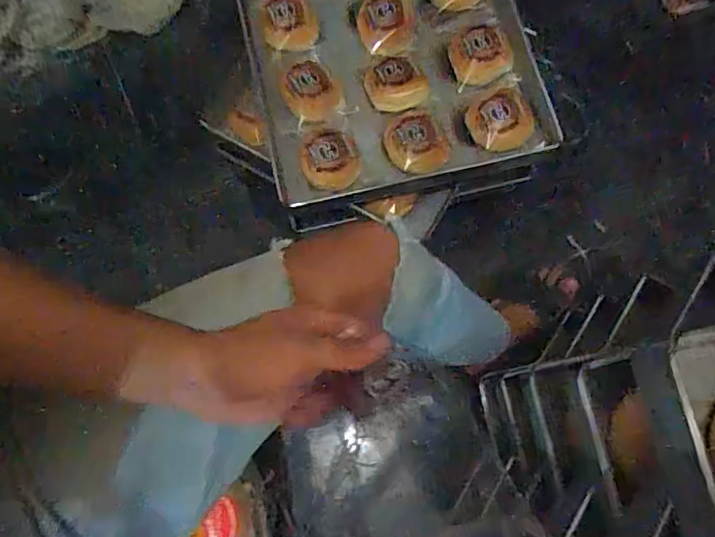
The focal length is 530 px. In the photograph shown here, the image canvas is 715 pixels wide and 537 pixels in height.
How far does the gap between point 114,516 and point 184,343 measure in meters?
0.187

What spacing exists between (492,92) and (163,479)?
2.288 feet

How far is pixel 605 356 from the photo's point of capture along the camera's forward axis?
621 millimetres

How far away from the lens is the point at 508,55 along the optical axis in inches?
33.12

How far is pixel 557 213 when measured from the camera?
38.05 inches

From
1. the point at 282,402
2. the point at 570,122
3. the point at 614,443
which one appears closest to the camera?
the point at 282,402

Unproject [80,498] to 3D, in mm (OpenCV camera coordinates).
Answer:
(-217, 180, 417)

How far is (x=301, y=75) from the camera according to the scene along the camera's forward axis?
80.5 cm

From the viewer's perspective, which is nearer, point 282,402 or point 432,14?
point 282,402

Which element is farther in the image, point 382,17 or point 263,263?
point 382,17

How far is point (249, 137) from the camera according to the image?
869 millimetres

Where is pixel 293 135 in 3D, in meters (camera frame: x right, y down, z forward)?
(-0.101, -0.212, 0.848)

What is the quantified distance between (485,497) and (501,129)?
0.510 m

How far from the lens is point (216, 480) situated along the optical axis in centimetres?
46.4

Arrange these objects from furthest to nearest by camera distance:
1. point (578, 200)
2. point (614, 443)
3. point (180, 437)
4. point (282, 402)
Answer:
1. point (578, 200)
2. point (614, 443)
3. point (180, 437)
4. point (282, 402)

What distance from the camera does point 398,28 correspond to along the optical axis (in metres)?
0.862

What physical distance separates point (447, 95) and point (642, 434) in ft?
1.770

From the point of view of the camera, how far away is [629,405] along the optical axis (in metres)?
0.579

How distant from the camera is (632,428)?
56.9 centimetres

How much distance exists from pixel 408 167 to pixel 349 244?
35.8cm

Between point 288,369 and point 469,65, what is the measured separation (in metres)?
0.671

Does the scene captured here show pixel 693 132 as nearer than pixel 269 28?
No

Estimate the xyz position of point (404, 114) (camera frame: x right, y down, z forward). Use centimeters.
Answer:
(7.2, -23.5, 81.2)
